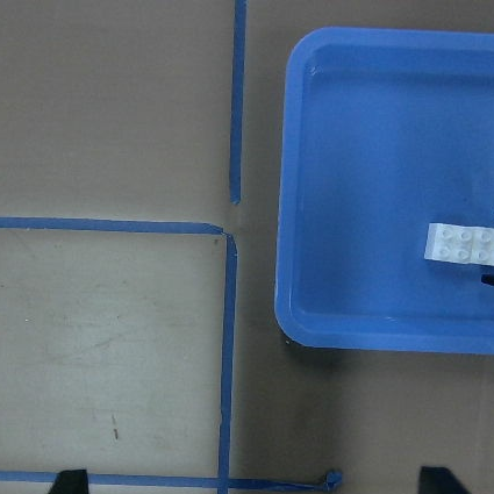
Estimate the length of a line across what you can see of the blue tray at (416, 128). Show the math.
Physical span ≈ 26.4 cm
Edge pixels: (423, 350), (439, 32)
Span in the image = √((439 - 423)² + (350 - 32)²) = 318 px
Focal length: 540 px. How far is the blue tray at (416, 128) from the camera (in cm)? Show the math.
Distance = focal length · physical span / span in the image = 540 · 26.4 / 318 = 44.8 cm
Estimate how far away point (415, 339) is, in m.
0.464
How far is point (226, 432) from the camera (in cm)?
50.5
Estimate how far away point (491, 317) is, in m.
0.492
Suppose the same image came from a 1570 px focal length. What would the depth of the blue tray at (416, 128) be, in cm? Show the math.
Distance = focal length · physical span / span in the image = 1570 · 26.4 / 318 = 130.3 cm
